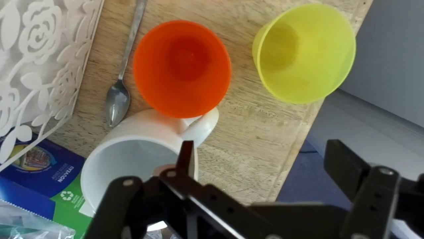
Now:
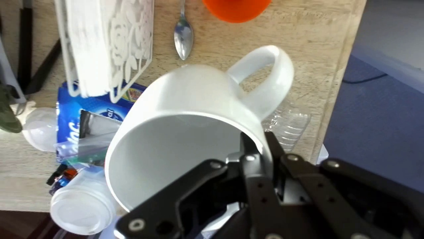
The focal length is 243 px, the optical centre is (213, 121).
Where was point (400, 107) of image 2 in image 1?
[335, 182]
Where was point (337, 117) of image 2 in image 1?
hidden
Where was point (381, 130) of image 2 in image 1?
[316, 201]
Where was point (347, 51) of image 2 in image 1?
[293, 155]
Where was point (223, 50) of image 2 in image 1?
hidden
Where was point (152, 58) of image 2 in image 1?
[72, 115]
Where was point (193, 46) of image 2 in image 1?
[127, 113]
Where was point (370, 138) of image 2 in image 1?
hidden
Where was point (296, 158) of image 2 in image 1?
on the gripper
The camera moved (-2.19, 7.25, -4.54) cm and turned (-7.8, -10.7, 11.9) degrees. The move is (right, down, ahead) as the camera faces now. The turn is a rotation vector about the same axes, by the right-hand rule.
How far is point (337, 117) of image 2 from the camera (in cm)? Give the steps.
In image 1: hidden, so can't triangulate
Estimated depth ≈ 143.7 cm
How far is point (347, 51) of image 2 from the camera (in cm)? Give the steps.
In image 1: (293, 155)
Lens distortion: small
Corrected for the turn = (293, 155) rotated by (7.8, 10.7, -11.9) degrees = (349, 100)
Disparity in y = 100 − 51 = 49 px
Pixels from centre = 100 − 121 = -21 px
Depth = (focal length × move down − pixels from centre × move ahead) ÷ disparity = (243 × 7.25 − (-21) × (-4.54)) ÷ 49 = (1761.75 − 95.34) ÷ 49 = 1666.41 ÷ 49 = 34.0 cm
